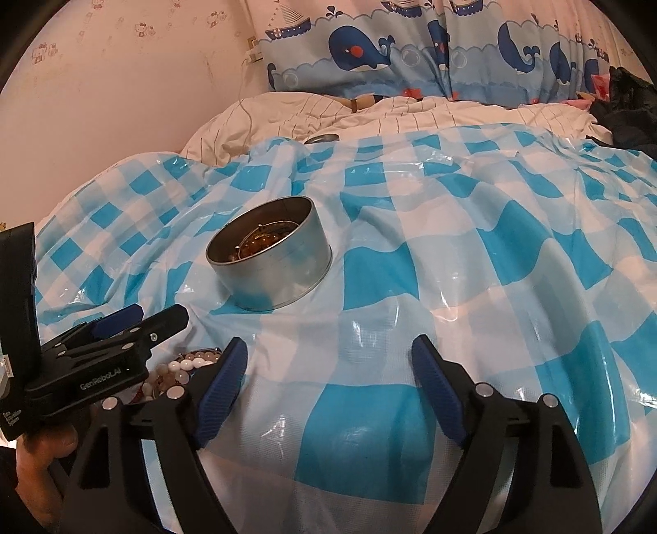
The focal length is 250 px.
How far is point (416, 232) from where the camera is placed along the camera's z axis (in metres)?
0.178

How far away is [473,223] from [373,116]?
71.7 cm

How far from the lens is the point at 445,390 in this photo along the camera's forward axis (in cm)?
7.7

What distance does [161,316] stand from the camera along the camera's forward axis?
0.138m

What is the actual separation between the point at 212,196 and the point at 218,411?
1.072 feet

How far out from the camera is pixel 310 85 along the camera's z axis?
0.858 meters

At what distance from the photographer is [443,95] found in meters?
0.731

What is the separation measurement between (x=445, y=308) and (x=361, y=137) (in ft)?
1.957

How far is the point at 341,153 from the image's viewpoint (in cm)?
49.4

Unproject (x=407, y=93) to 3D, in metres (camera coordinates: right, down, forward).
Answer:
(0.308, -0.722, 0.776)

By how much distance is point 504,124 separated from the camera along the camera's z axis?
0.365 metres

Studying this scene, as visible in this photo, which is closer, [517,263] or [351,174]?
[517,263]

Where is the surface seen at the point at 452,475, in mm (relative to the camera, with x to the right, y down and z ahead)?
(46, 74, 64)

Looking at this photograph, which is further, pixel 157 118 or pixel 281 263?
pixel 157 118

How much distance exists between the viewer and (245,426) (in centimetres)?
10.3

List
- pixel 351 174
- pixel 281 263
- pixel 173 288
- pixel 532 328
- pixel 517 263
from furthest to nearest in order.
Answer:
1. pixel 351 174
2. pixel 173 288
3. pixel 281 263
4. pixel 517 263
5. pixel 532 328

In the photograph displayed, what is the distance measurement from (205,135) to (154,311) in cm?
68.9

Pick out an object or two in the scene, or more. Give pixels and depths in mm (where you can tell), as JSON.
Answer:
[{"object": "whale-print curtain", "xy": [411, 49]}, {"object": "white quilt", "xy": [370, 115], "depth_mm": 704}, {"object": "small metal lid", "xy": [322, 139]}]
